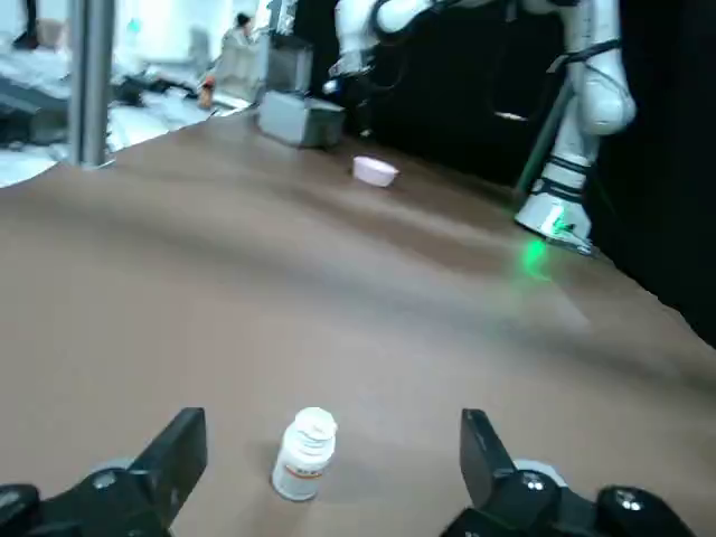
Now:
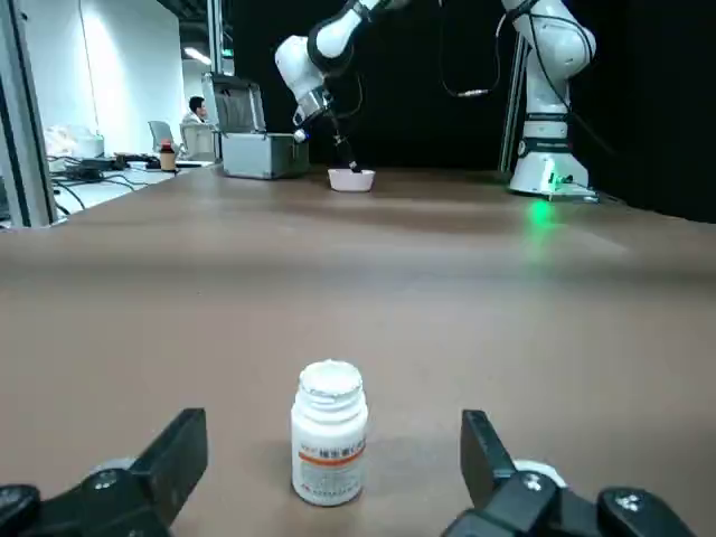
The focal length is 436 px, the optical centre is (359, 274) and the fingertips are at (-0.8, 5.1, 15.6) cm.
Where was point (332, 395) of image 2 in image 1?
[313, 437]
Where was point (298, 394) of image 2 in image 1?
[290, 426]
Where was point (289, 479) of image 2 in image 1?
[269, 475]
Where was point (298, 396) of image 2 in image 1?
[290, 428]
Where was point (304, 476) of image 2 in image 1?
[282, 479]
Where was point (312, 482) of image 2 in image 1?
[286, 484]
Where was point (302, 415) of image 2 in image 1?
[291, 442]
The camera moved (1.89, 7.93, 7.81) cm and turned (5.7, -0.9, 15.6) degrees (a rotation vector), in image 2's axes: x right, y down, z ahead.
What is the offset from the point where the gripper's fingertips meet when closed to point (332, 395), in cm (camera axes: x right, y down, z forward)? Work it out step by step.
In image 1: (313, 437)
Lens distortion: small
Corrected for the turn = (313, 437) rotated by (-5.7, 0.9, -15.6) degrees = (371, 494)
Parallax in y = 494 - 395 = 99 px
Pixels from centre = 494 - 274 = 220 px
Depth = (focal length · move down - pixels from centre · move ahead) / parallax = (436 · 7.93 - 220 · 7.81) / 99 = (3457.48 - 1718.2) / 99 = 1739.28 / 99 = 17.6 cm
Right of the camera = (x - centre x) · depth / focal length = (332 - 359) · 17.6 / 436 = -1.1 cm
Down from the camera = (y - centre y) · depth / focal length = (395 - 274) · 17.6 / 436 = 4.9 cm
Offset = (right, down, depth) - fingertips = (-1.1, 4.9, 17.6) - (-0.8, 5.1, 15.6) = (-0.3, -0.2, 2.0) cm
Would closing now pinch that exact spot? no
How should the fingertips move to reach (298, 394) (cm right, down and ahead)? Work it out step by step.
In image 1: (290, 426)
Lens distortion: small
Corrected for the turn = (290, 426) rotated by (-5.7, 0.9, -15.6) degrees = (345, 489)
Parallax in y = 489 - 394 = 95 px
Pixels from centre = 489 - 274 = 215 px
Depth = (focal length · move down - pixels from centre · move ahead) / parallax = (436 · 7.93 - 215 · 7.81) / 95 = (3457.48 - 1679.15) / 95 = 1778.33 / 95 = 18.7 cm
Right of the camera = (x - centre x) · depth / focal length = (298 - 359) · 18.7 / 436 = -2.6 cm
Down from the camera = (y - centre y) · depth / focal length = (394 - 274) · 18.7 / 436 = 5.1 cm
Offset = (right, down, depth) - fingertips = (-2.6, 5.1, 18.7) - (-0.8, 5.1, 15.6) = (-1.8, 0.0, 3.1) cm
Would closing now pinch that exact spot? no
